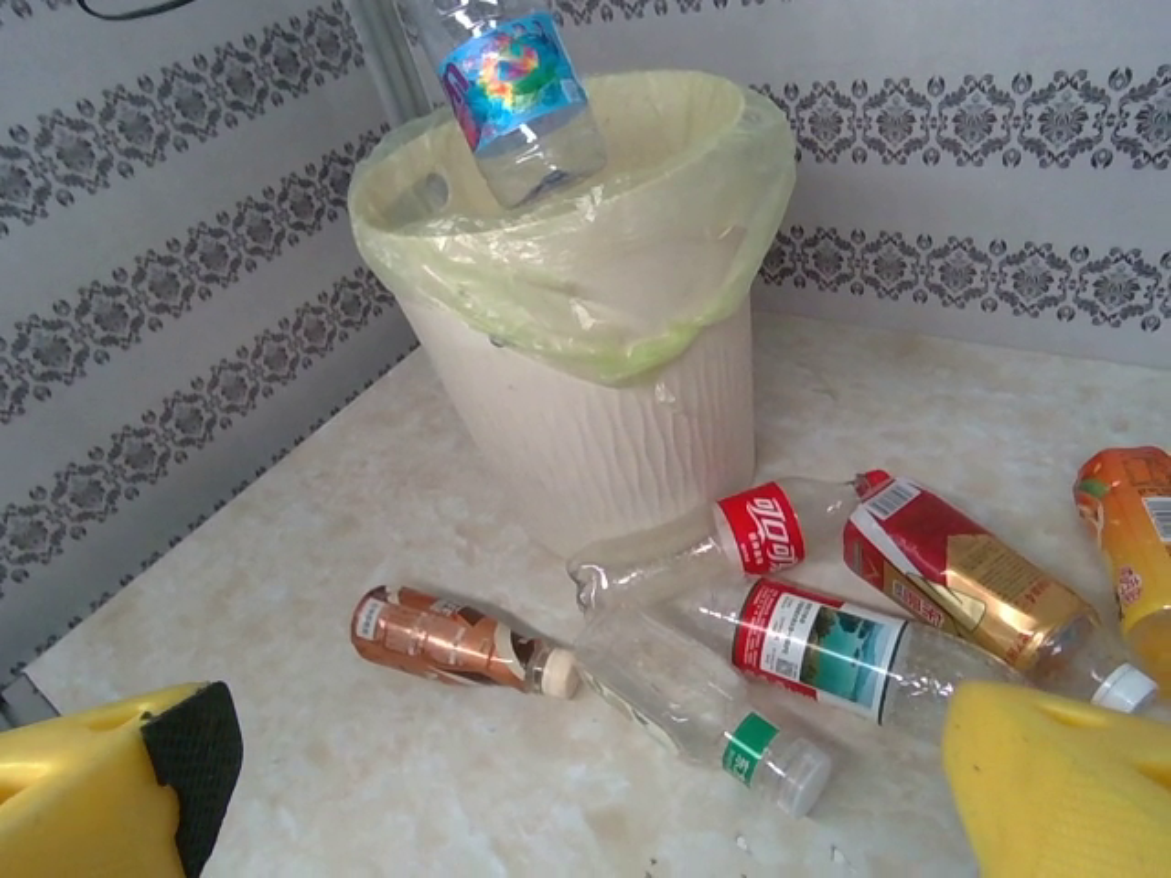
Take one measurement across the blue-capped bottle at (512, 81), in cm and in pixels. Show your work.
Physical span ≈ 6.6 cm
Edge pixels: (453, 110), (565, 56)
Span in pixels = √((565 - 453)² + (110 - 56)²) = 124 px
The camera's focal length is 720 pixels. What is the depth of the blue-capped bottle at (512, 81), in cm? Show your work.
Distance = focal length · physical span / span in pixels = 720 · 6.6 / 124 = 38.3 cm
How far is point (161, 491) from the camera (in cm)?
77.0
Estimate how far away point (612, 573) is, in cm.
50.3
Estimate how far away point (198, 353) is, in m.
0.77
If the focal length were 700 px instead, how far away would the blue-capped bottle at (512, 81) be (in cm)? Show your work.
Distance = focal length · physical span / span in pixels = 700 · 6.6 / 124 = 37.3 cm
